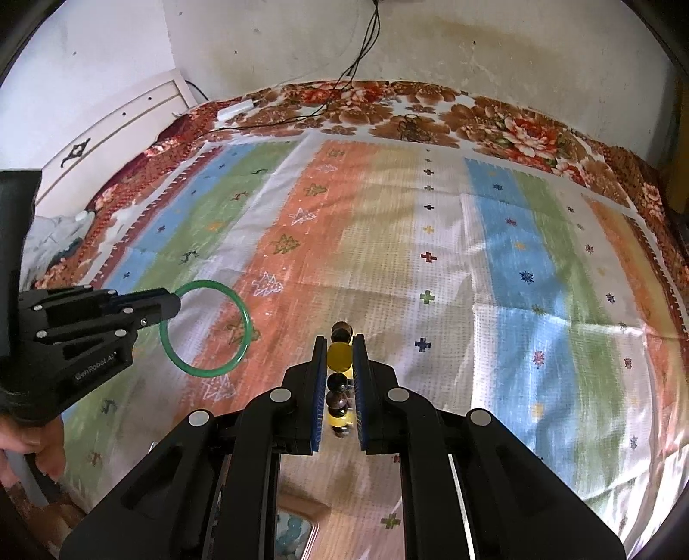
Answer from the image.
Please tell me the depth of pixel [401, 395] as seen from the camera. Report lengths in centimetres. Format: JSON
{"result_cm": 7.8}
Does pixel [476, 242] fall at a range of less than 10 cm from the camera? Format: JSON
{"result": false}
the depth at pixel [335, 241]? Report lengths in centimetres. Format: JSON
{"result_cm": 35.3}
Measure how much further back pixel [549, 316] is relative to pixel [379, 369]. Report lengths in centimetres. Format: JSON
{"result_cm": 15.1}
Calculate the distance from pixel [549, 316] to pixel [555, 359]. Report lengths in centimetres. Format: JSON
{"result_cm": 5.5}
